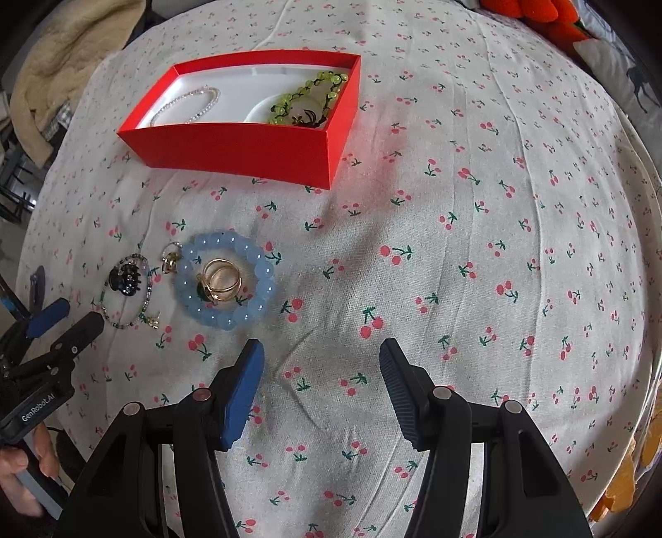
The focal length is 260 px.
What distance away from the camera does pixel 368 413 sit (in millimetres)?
122

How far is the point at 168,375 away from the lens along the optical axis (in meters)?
0.138

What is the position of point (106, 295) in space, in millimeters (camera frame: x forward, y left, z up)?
(159, 187, -14)

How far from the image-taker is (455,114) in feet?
0.559

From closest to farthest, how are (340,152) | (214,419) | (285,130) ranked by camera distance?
(214,419)
(285,130)
(340,152)

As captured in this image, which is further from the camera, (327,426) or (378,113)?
(378,113)

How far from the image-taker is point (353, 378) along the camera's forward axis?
5.13 inches

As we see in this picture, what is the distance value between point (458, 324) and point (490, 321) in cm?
2.4

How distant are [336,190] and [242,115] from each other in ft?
0.295

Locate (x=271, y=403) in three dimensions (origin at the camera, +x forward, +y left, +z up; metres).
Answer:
(0.128, 0.029, -0.069)

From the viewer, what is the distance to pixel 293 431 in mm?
121

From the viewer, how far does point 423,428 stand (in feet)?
0.212

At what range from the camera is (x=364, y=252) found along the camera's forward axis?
0.148 metres

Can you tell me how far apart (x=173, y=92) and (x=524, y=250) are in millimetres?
326

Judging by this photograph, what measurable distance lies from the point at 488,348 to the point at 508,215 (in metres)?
0.096

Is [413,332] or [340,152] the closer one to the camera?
[413,332]

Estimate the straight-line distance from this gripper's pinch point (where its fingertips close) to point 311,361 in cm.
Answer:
1.3

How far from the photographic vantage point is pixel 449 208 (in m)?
0.148

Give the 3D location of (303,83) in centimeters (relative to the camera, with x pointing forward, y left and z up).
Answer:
(14.7, 1.5, 14.6)

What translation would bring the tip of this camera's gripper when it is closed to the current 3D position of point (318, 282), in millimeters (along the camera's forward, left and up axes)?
(20, 4, 35)

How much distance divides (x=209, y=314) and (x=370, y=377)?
4.12 inches

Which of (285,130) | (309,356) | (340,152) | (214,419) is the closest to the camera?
(214,419)

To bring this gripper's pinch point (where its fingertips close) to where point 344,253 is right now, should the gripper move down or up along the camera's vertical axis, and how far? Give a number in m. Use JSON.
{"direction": "up", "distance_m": 0.052}

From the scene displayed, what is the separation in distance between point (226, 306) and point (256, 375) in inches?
2.50

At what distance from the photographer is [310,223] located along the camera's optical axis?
15.9 centimetres

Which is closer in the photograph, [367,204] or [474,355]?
[474,355]

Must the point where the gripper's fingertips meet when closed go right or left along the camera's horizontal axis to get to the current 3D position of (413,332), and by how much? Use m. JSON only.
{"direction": "right", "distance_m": 0.049}
